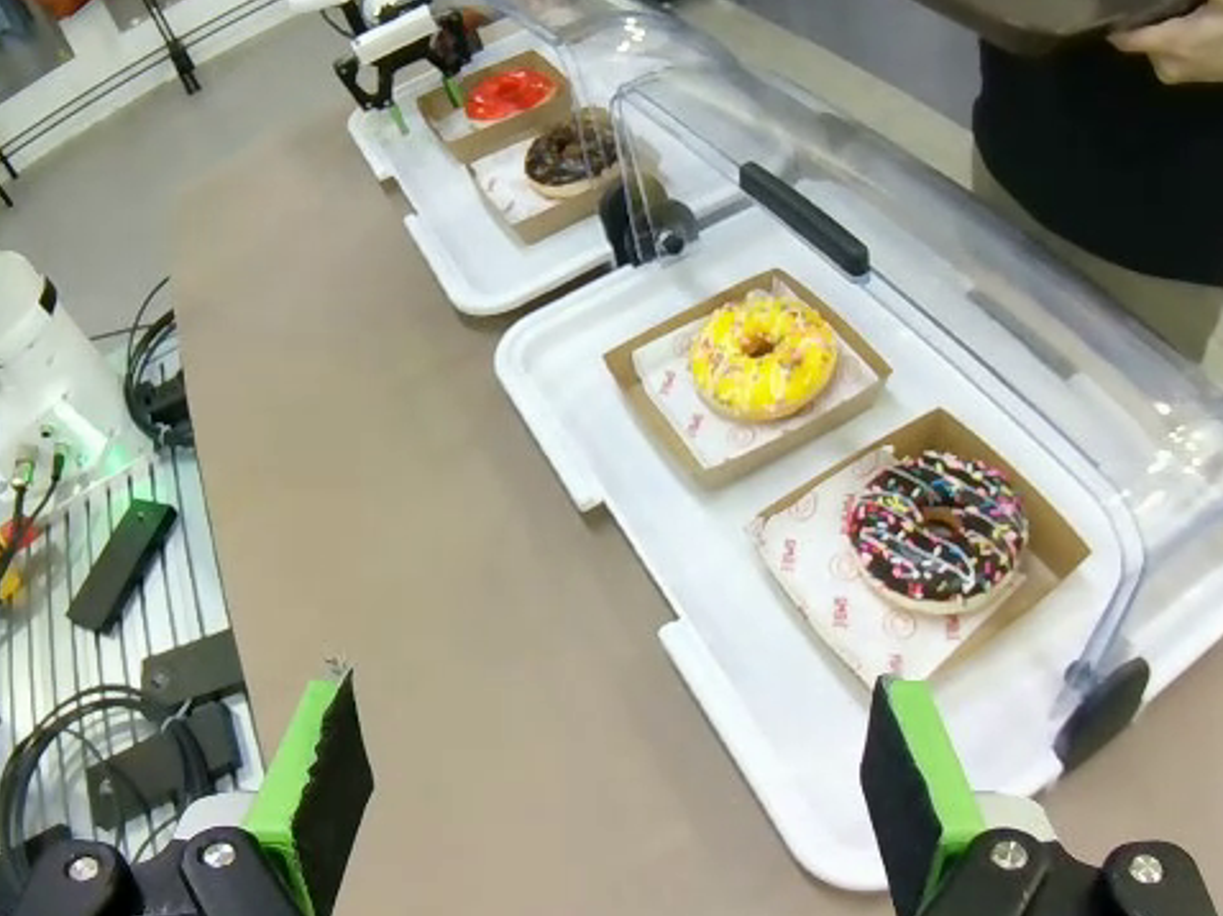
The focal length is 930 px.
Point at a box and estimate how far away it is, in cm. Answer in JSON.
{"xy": [750, 441], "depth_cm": 56.6}
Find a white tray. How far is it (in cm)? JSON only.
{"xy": [779, 697], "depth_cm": 45.7}
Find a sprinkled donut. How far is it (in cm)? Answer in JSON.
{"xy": [937, 530], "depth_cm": 45.0}
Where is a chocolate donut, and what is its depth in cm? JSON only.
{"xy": [569, 157], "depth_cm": 78.9}
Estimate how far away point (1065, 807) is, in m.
0.381
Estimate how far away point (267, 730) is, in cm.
53.0
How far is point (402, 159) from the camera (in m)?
0.908
